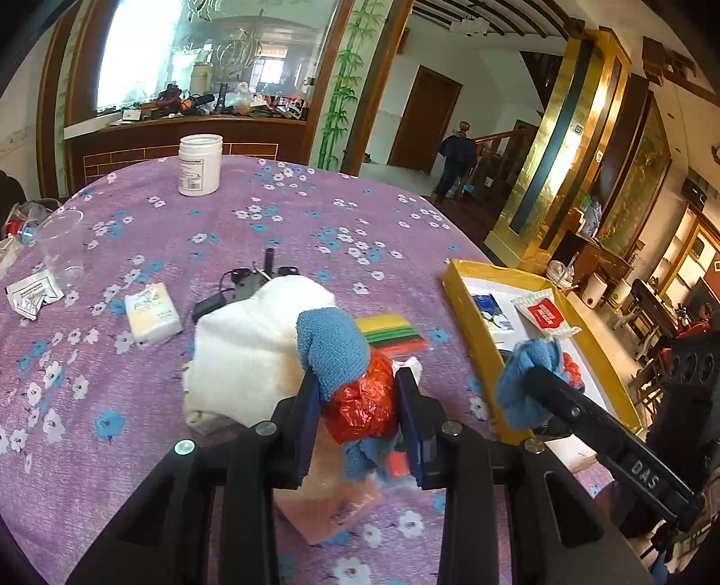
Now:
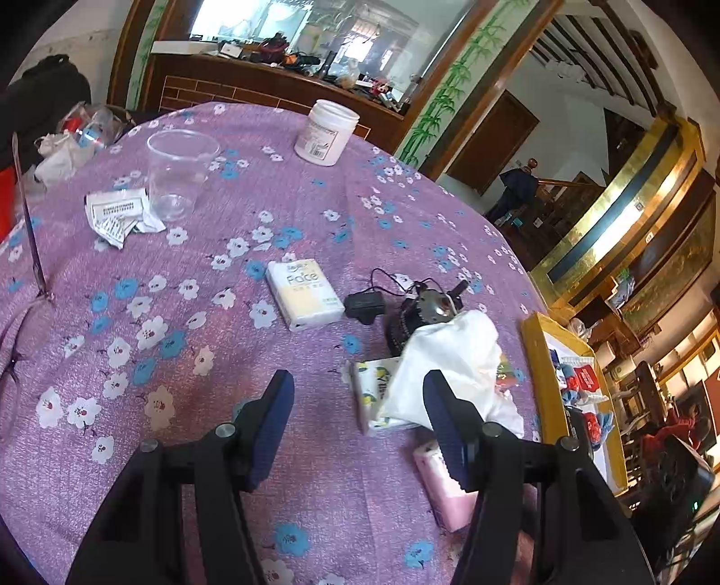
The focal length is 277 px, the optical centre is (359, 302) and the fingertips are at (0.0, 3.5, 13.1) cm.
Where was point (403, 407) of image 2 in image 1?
[209, 399]
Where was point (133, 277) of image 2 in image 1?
[43, 338]
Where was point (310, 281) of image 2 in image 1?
[151, 302]
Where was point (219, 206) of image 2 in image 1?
[104, 264]
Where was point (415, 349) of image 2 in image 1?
[205, 336]
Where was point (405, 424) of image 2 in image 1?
[218, 417]
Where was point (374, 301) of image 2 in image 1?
[214, 303]
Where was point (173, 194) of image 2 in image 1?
[68, 266]
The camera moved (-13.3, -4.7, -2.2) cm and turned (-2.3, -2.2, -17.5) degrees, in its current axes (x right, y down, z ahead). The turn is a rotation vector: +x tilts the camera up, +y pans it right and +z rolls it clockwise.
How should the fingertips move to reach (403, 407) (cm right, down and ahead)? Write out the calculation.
In image 1: (209, 399)
Lens distortion: too large to triangulate
Depth ≈ 17.5 cm
Right of the camera ≈ 3.0 cm
Down from the camera ≈ 7.1 cm
From the fingertips = (right, down, depth) − fingertips = (3.0, 7.1, 17.5) − (0.0, 3.5, 13.1) = (3.0, 3.6, 4.4) cm
Between the fingers? no
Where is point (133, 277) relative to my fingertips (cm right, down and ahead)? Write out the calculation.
In image 1: (43, 338)
Lens distortion: too large to triangulate
Depth ≈ 17.0 cm
Right of the camera ≈ -18.5 cm
Down from the camera ≈ -2.1 cm
From the fingertips = (right, down, depth) − fingertips = (-18.5, -2.1, 17.0) − (0.0, 3.5, 13.1) = (-18.5, -5.6, 3.9) cm
Between the fingers? no
